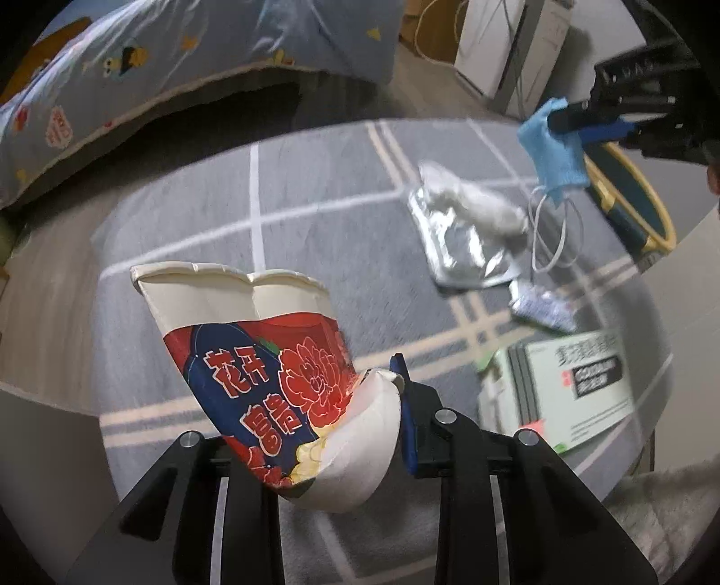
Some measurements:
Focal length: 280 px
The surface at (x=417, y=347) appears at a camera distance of 0.16 m.
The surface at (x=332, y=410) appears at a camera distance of 0.08 m.
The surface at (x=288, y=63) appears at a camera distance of 0.39 m.
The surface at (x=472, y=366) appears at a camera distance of 0.15 m.
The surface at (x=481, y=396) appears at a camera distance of 0.14 m.
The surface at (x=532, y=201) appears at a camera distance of 0.22 m.
